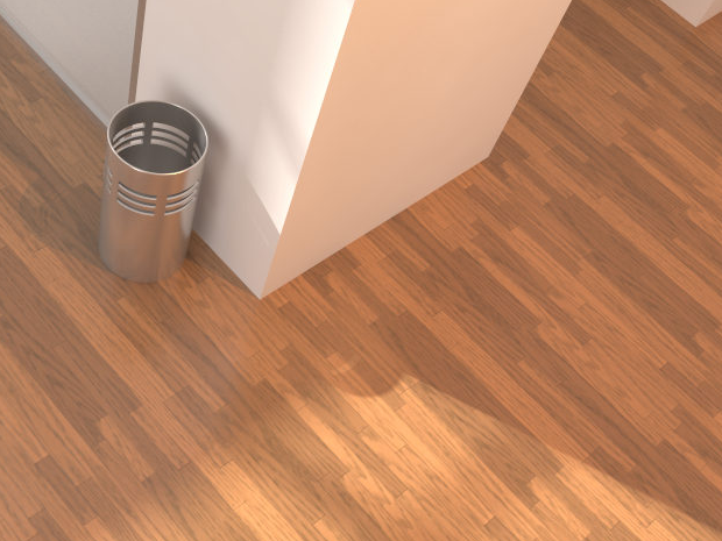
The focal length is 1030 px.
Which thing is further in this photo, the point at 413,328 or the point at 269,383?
the point at 413,328

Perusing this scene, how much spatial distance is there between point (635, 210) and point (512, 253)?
51 centimetres

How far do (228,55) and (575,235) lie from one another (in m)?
1.38

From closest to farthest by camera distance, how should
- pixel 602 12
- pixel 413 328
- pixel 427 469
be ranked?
pixel 427 469 → pixel 413 328 → pixel 602 12

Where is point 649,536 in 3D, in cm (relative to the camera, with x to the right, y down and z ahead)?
(75, 70, 274)

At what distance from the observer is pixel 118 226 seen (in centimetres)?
262

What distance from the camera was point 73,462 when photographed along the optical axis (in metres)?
2.43

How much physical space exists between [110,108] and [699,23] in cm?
236

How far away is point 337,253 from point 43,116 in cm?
97

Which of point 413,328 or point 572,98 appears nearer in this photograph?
point 413,328

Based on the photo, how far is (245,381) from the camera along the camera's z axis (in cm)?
269

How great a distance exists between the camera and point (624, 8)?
161 inches

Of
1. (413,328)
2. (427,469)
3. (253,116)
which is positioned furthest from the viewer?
(413,328)

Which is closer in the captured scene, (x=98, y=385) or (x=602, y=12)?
(x=98, y=385)

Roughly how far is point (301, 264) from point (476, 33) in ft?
2.55

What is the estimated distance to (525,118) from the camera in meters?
3.58

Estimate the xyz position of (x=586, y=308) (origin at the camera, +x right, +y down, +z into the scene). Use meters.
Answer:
(0.67, 0.12, 3.15)

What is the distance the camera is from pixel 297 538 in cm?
247

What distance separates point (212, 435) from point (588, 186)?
1580mm

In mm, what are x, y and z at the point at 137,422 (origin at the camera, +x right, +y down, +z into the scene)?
(-558, 382, 2538)

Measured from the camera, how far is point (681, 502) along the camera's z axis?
2826 millimetres

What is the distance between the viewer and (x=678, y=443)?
9.64ft

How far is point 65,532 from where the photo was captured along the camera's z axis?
2.33 m
